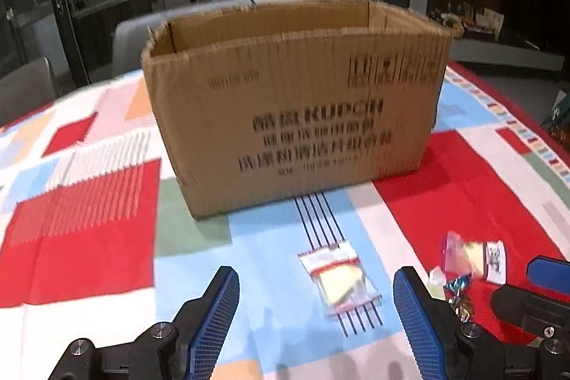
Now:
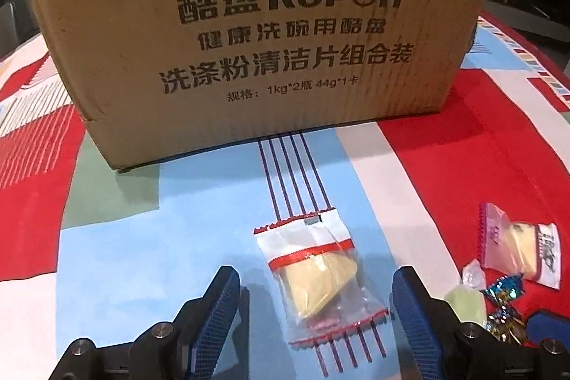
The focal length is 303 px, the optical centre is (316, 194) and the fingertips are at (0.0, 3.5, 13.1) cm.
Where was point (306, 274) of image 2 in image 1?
[332, 278]
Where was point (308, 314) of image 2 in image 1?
[334, 300]
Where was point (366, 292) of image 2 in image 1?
[369, 287]
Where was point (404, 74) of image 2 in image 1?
[388, 151]
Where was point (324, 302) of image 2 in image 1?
[343, 293]
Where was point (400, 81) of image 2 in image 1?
[386, 155]
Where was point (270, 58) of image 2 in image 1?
[305, 149]
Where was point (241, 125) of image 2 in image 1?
[285, 189]
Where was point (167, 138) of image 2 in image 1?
[237, 198]
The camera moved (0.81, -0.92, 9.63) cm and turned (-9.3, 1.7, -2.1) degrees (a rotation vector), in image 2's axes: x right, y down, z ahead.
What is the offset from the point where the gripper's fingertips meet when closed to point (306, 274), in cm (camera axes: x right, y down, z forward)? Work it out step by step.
Match in image 1: (332, 278)
Lens distortion: small
Without the rotation = (332, 278) rotated by (9.3, -1.7, 2.1) degrees = (321, 227)
Disparity in y = 227 - 274 = -47 px
Pixels from centre = 227 - 194 = 33 px
Depth = (focal length * move down - pixels from centre * move ahead) / disparity = (303 * (-0.92) - 33 * 9.63) / (-47) = (-278.76 - 317.79) / (-47) = -596.55 / (-47) = 12.7 cm
Right of the camera = (x - centre x) * depth / focal length = (306 - 316) * 12.7 / 303 = -0.4 cm
Down from the camera = (y - centre y) * depth / focal length = (274 - 194) * 12.7 / 303 = 3.4 cm
From the fingertips = (right, down, depth) - fingertips = (-0.4, 3.4, 12.7) - (0.0, 3.5, 13.1) = (-0.4, -0.1, -0.4) cm
Between the fingers? yes
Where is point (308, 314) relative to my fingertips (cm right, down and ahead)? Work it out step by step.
Match in image 1: (334, 300)
Lens distortion: small
Without the rotation = (334, 300) rotated by (9.3, -1.7, 2.1) degrees = (322, 248)
Disparity in y = 248 - 314 = -66 px
Pixels from centre = 248 - 194 = 54 px
Depth = (focal length * move down - pixels from centre * move ahead) / disparity = (303 * (-0.92) - 54 * 9.63) / (-66) = (-278.76 - 520.02) / (-66) = -798.78 / (-66) = 12.1 cm
Right of the camera ≈ -0.3 cm
Down from the camera ≈ 5.1 cm
From the fingertips = (right, down, depth) - fingertips = (-0.3, 5.1, 12.1) - (0.0, 3.5, 13.1) = (-0.3, 1.6, -1.0) cm
Between the fingers? maybe
